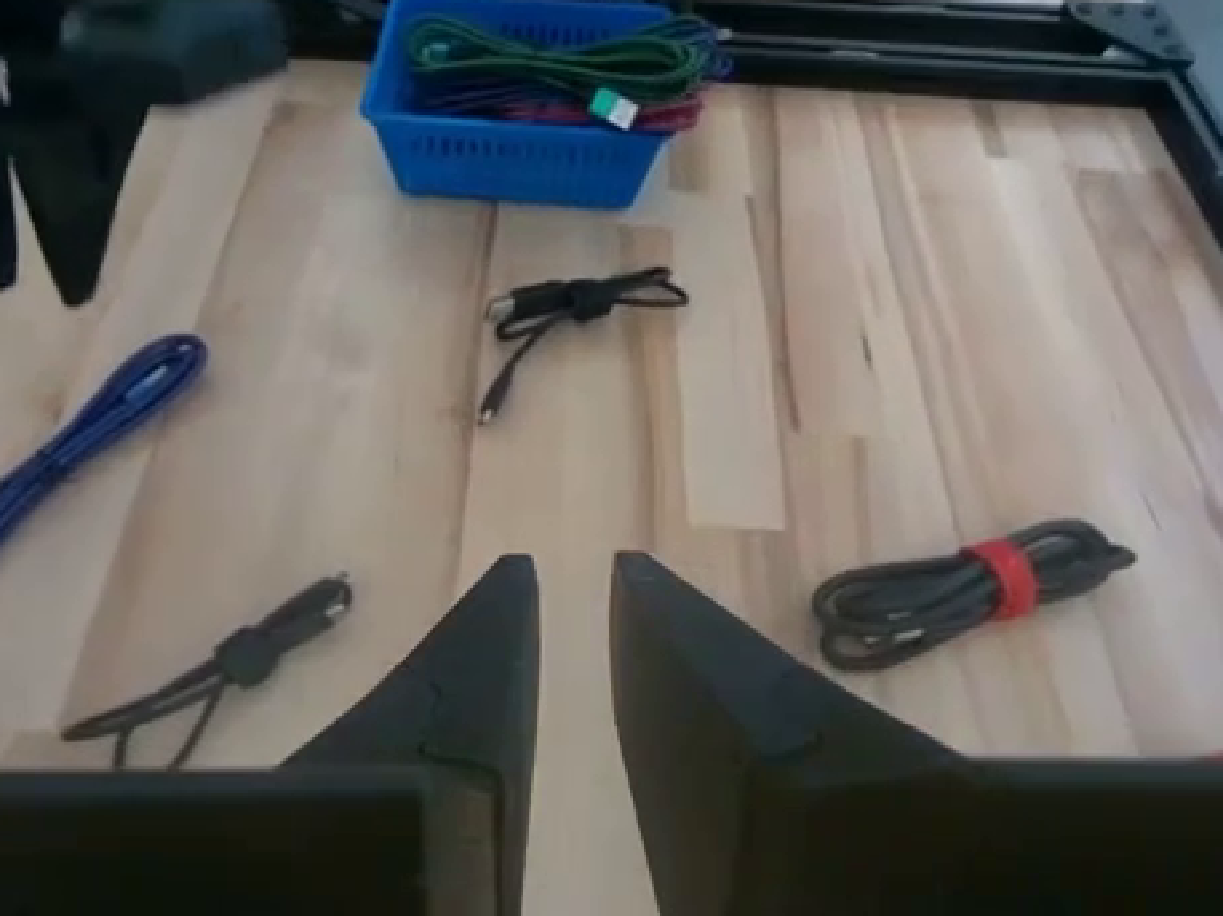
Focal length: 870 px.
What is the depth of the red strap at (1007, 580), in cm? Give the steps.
Real size ≈ 2.9 cm
Endpoints: (990, 540), (1022, 613)
Size in pixels = √((1022 − 990)² + (613 − 540)²) = 80 px
Depth = focal length × real size ÷ size in pixels = 870 × 2.9 ÷ 80 = 31.5 cm
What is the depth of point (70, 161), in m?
0.255
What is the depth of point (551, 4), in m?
0.474
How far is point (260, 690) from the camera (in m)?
0.320
